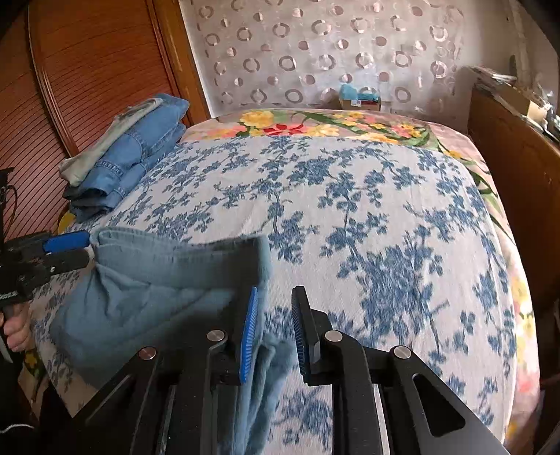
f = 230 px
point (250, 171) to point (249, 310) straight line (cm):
24.0
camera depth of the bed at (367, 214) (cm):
21.6
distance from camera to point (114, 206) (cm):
31.0
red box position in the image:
no red box in this image
